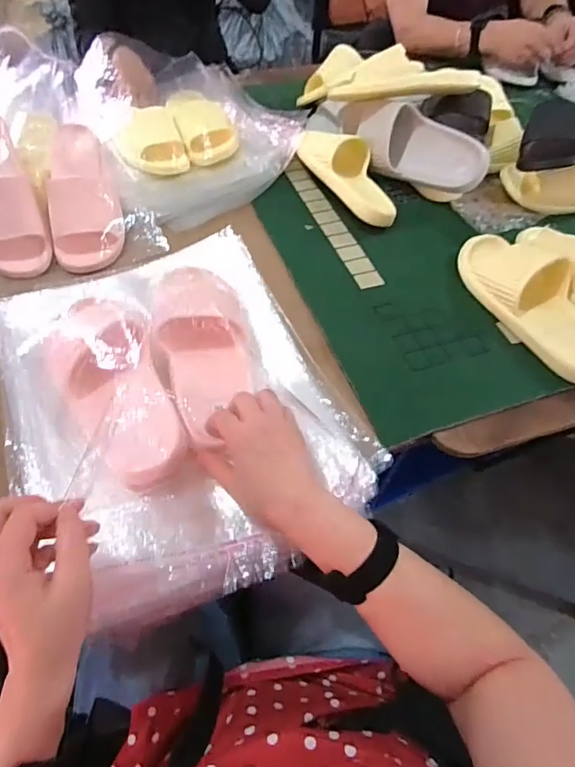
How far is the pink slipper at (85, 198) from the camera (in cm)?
73.5
